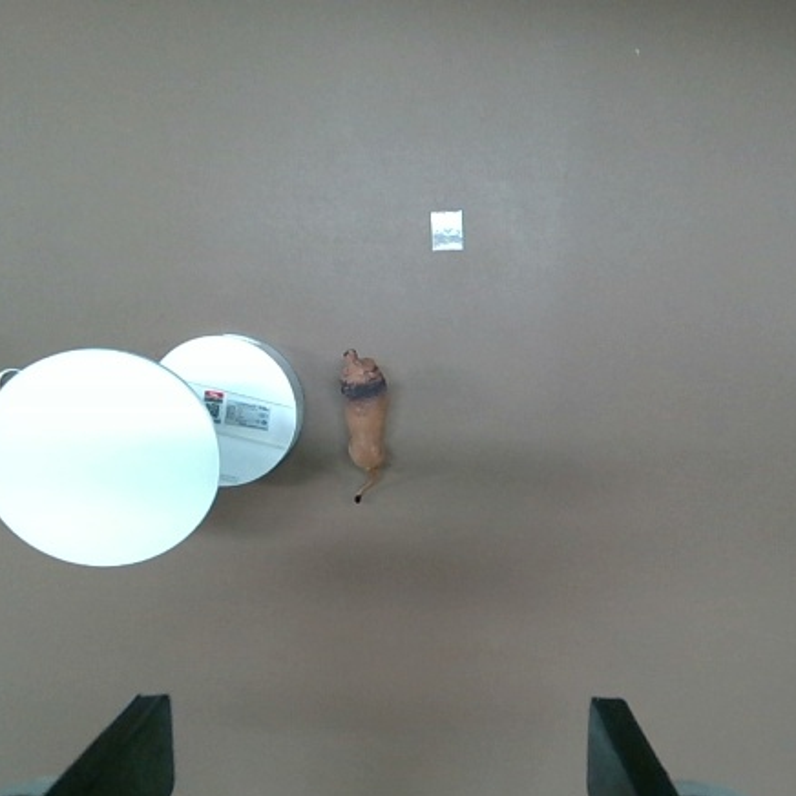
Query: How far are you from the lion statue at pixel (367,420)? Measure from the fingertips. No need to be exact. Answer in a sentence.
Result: I estimate 37 centimetres.
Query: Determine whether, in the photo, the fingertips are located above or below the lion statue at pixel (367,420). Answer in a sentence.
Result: In the photo, the fingertips are below the lion statue at pixel (367,420).
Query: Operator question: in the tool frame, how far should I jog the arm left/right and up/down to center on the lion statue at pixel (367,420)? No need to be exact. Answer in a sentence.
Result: You'd move 3 centimetres left and 5 centimetres up.
